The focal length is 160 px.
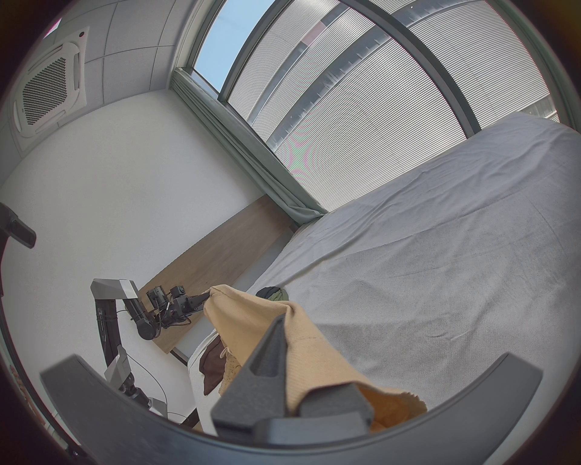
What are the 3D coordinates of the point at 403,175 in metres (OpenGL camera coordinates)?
(0.692, 0.348, -0.801)

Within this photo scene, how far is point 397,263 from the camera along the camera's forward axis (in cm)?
35.8

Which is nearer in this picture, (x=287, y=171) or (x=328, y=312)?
(x=328, y=312)

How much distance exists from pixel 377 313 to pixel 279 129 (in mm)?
1412

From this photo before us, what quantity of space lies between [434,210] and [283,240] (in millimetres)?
1210

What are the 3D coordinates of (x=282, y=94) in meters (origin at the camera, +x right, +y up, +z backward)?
(-0.062, 1.103, -1.004)

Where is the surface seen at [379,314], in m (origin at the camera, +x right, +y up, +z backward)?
(0.189, -0.174, -0.284)

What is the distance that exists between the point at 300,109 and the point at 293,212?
856 millimetres

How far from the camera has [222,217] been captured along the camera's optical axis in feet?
4.020

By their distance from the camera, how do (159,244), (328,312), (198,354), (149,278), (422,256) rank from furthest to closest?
(159,244) > (149,278) > (198,354) > (328,312) > (422,256)

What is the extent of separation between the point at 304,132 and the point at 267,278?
111.4 cm

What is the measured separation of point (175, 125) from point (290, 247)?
1.713 meters

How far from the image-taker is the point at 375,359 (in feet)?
0.683

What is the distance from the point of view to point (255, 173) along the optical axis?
4.521ft

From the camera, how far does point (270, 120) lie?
1182mm

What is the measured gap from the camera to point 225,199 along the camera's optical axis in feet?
4.270

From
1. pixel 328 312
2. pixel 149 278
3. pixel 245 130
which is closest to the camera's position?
pixel 328 312

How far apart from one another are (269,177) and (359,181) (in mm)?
762

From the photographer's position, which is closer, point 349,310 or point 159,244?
point 349,310

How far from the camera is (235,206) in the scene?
1339mm

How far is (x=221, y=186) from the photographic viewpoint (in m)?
1.320

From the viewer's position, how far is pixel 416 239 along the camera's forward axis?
36.5 cm

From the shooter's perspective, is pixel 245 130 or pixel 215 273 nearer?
pixel 215 273
